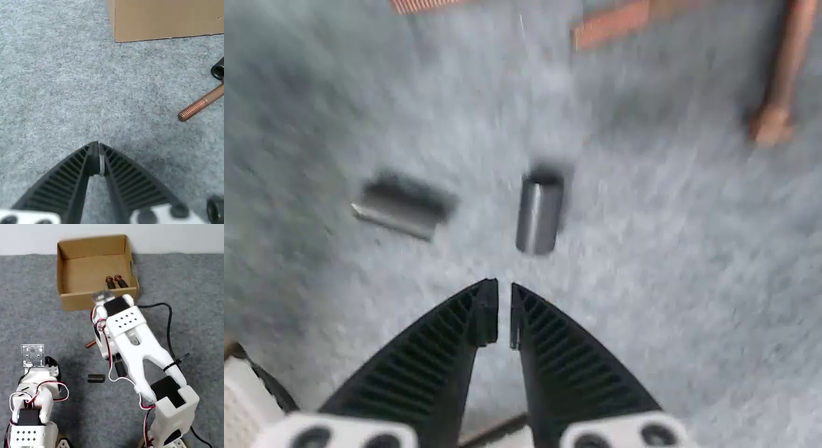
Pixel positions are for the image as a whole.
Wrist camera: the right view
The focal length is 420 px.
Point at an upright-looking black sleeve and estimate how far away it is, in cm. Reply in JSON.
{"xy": [540, 214], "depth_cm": 17.5}
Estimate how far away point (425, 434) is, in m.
0.08
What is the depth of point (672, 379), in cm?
24.8
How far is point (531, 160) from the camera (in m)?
0.18
